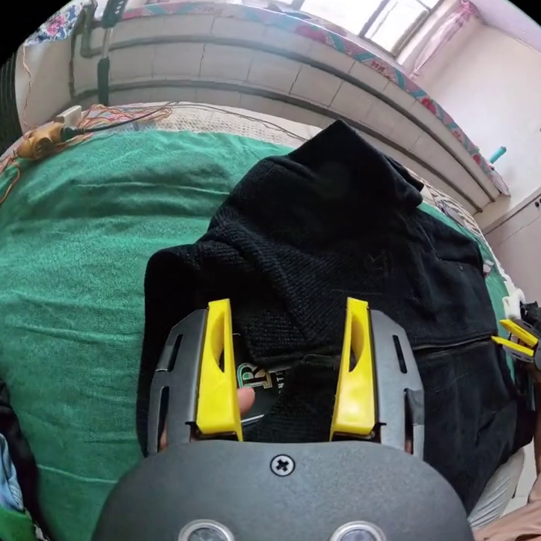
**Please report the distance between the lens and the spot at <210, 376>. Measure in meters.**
0.072 meters.

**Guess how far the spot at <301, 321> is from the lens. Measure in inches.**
The spot at <301, 321> sits about 6.9 inches away.

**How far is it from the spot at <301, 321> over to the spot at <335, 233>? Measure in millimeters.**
~136 millimeters

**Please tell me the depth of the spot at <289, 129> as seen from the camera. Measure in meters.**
Somewhere near 0.461 meters.

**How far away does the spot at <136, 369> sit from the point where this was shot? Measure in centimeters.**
Estimated at 14.5 centimeters.

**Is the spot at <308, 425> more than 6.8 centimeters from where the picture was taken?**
Yes.

